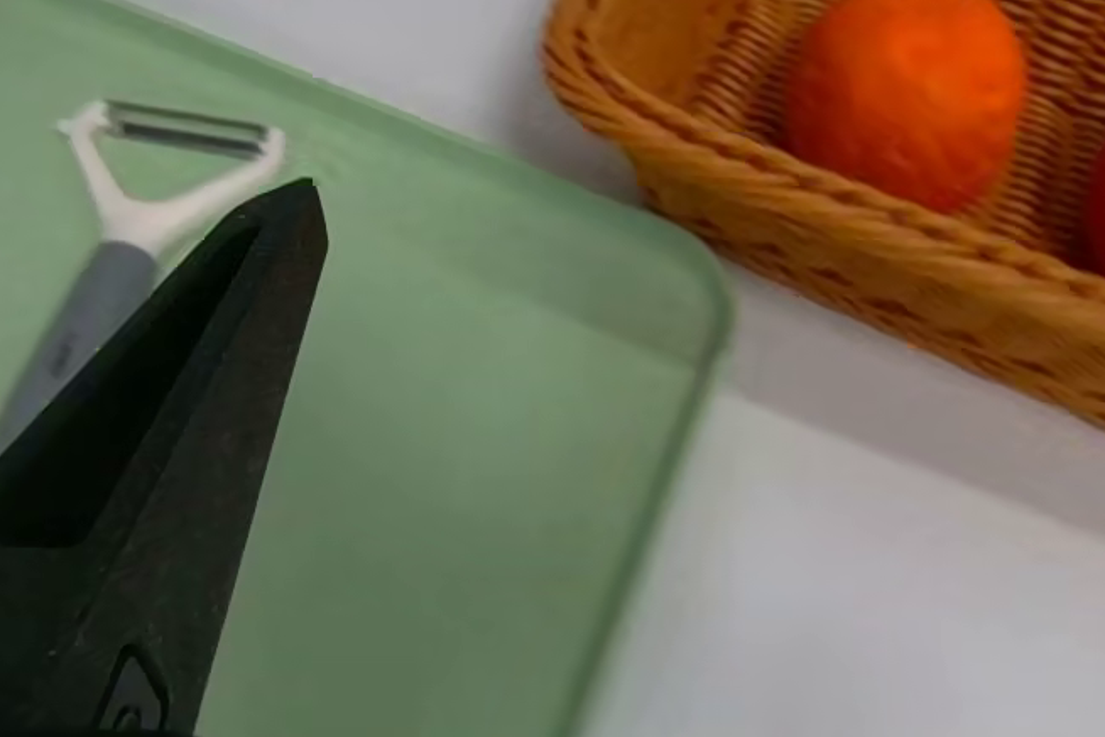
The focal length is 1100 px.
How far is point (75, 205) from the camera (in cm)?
33.5
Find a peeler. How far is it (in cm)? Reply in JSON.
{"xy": [144, 225], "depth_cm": 32.3}
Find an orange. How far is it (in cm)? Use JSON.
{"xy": [911, 65], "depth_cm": 31.9}
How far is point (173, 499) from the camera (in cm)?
8.1
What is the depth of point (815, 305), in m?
0.36
